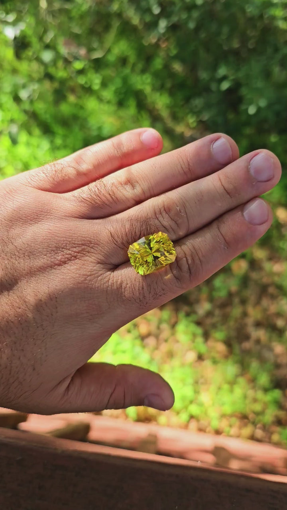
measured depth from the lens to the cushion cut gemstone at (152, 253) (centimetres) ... 23
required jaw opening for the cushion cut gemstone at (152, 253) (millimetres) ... 15
